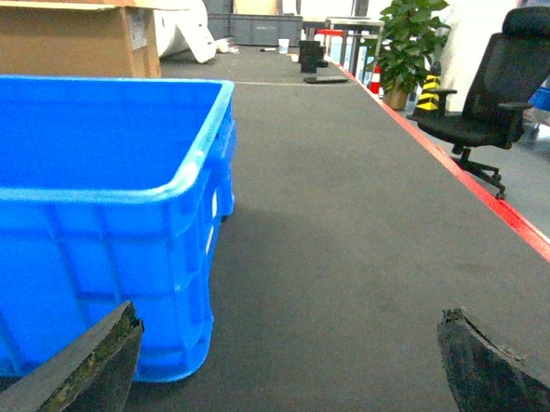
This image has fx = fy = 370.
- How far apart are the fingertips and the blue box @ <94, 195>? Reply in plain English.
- The Euclidean distance from the gripper fingertips to the blue box @ <94, 195> is 15.1 cm.
